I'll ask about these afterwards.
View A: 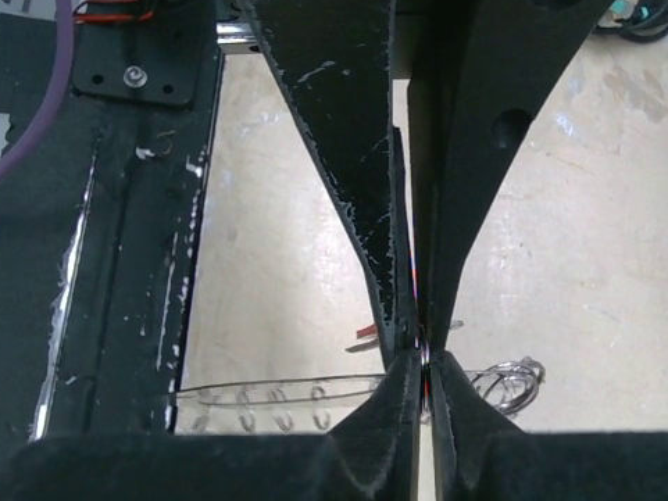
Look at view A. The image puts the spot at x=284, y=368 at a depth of 37 cm.
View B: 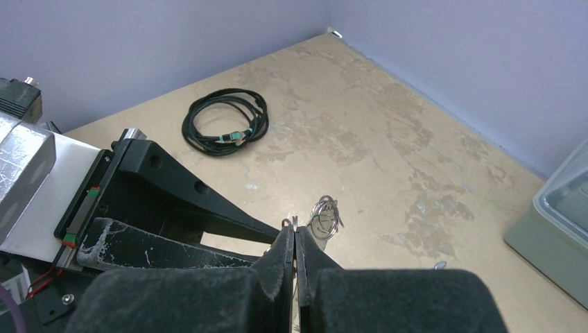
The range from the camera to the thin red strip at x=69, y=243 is 14 cm.
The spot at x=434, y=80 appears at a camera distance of 70 cm.
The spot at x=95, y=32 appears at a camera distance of 54 cm.
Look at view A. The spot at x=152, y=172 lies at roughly 39 cm from the camera.
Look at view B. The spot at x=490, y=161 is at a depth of 59 cm.
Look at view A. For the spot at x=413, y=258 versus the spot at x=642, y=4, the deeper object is the spot at x=642, y=4.
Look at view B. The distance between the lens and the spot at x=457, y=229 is 50 cm.
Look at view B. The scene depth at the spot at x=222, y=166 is 56 cm.
